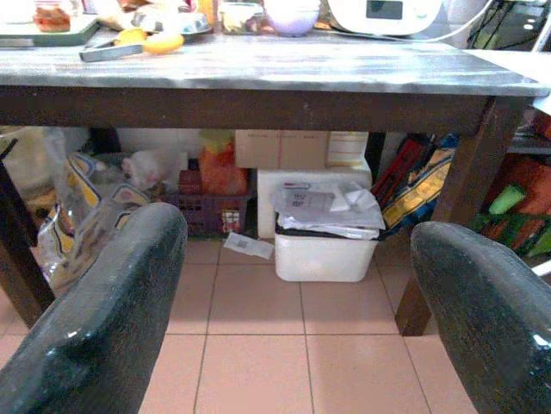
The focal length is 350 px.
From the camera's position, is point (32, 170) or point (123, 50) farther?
point (32, 170)

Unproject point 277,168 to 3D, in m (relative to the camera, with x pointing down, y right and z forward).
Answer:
(-0.126, 0.000, 1.146)

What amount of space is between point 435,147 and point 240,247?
0.773 metres

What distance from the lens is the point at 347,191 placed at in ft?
3.513

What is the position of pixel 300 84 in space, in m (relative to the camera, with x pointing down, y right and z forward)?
(-0.185, 0.034, 0.526)

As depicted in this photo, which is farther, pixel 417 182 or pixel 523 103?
pixel 417 182

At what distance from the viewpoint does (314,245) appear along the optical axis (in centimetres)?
101.4

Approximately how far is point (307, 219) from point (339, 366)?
1.290ft

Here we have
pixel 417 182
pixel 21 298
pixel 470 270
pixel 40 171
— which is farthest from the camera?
pixel 40 171

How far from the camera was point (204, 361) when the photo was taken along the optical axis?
2.976 feet

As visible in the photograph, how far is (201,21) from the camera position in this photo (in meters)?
0.754

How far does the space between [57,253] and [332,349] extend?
2.854 ft

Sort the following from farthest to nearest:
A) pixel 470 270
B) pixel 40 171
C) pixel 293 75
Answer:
pixel 40 171 > pixel 293 75 > pixel 470 270

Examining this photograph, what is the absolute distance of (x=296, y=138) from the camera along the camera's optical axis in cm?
108.7

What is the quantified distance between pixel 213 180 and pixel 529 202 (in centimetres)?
98.5

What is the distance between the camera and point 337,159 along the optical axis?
1.171m

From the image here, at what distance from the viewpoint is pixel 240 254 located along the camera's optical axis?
3.996 ft

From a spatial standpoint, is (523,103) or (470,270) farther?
(523,103)

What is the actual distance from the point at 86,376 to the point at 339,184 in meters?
1.089

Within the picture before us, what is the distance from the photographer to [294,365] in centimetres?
90.9

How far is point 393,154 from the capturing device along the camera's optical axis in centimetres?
137.1

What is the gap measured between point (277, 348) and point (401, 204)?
0.571m

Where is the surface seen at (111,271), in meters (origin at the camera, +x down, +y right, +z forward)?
(0.012, -0.032, 0.066)
